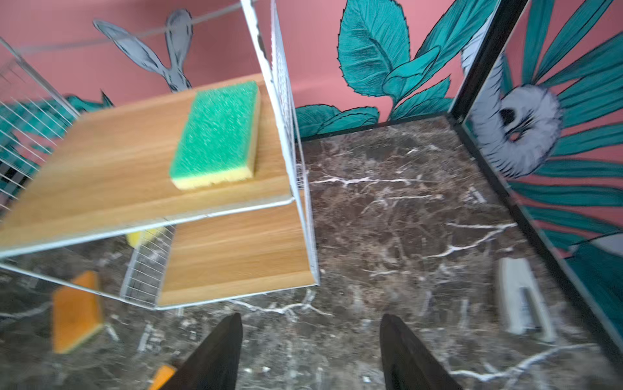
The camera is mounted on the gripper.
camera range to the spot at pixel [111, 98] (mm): 483
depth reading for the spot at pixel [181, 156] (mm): 192
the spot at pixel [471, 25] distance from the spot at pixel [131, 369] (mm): 868
